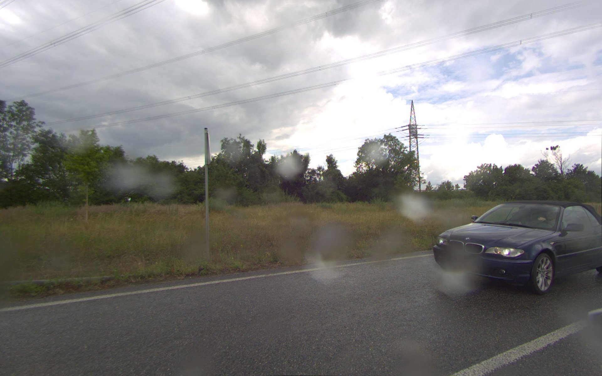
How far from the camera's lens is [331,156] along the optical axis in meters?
53.4

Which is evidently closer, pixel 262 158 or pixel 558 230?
pixel 558 230

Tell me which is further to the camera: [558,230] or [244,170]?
[244,170]

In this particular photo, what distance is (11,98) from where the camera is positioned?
91.7ft

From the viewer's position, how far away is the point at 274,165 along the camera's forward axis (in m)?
46.8

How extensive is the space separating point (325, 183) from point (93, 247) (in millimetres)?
35675

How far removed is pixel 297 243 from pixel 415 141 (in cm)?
7195

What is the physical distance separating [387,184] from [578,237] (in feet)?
170

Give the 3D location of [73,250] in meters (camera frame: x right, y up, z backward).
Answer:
(-6.26, -1.59, -8.42)

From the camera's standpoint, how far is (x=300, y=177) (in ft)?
159

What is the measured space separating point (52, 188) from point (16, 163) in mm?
4900

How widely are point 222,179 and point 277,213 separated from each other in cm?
1548

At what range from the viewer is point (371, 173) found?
2344 inches

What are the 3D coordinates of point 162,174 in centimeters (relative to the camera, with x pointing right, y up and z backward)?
(-1846, 206, -4053)

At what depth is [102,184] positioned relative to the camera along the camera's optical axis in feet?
97.4

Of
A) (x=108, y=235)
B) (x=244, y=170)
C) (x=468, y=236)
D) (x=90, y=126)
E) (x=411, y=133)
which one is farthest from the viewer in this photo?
(x=411, y=133)

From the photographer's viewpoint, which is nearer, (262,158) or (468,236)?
(468,236)

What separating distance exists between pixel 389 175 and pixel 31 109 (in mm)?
47603

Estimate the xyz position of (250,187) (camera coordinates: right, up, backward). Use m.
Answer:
(-6.90, 0.33, -40.28)

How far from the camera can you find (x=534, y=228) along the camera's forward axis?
17.1ft

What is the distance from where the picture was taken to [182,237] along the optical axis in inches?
399

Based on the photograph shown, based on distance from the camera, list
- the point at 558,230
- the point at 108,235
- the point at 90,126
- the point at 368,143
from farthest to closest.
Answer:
the point at 368,143
the point at 90,126
the point at 108,235
the point at 558,230

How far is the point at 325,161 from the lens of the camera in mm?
53658
